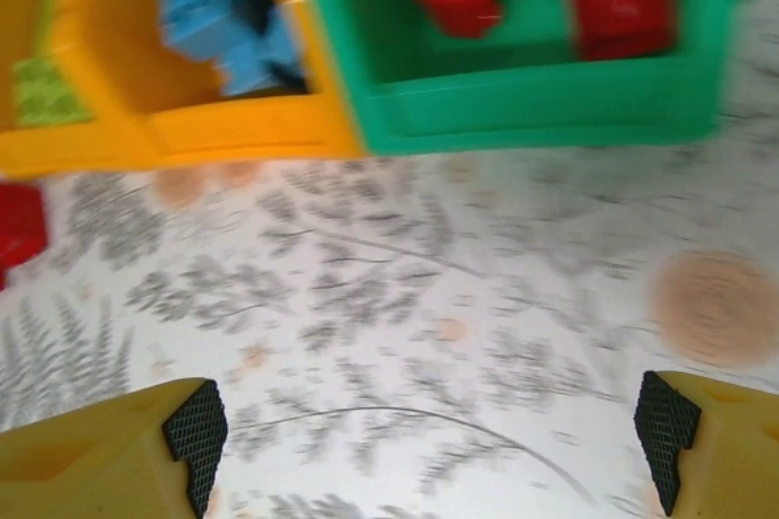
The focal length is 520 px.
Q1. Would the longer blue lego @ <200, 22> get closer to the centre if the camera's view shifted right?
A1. no

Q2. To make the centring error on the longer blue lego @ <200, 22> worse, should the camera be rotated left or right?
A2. right

